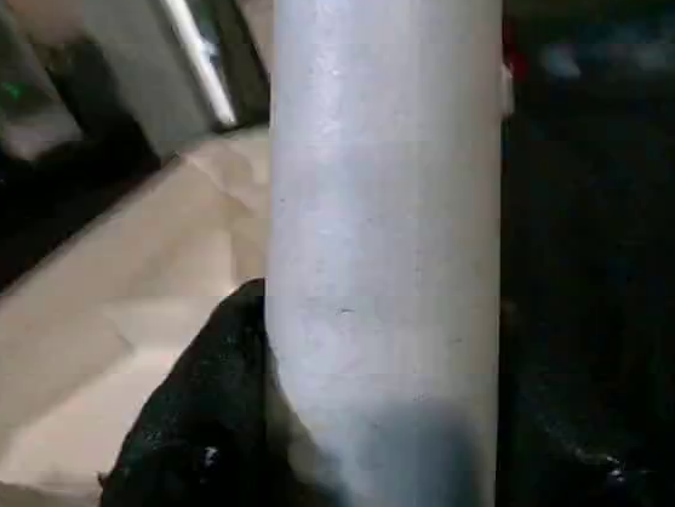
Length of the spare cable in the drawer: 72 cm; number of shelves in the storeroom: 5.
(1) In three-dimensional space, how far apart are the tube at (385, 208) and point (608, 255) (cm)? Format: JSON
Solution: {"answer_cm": 19.6}
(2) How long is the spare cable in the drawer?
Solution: 72 cm
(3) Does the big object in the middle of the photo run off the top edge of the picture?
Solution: Yes, it continues past the top edge of the picture.
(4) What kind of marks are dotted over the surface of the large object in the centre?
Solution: Small dark specks and faint scuffs
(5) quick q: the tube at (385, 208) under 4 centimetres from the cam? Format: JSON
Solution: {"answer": false}
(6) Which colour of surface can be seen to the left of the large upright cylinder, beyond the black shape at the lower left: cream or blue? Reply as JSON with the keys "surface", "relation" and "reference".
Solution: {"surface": "cream", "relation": "left of", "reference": "large upright cylinder"}
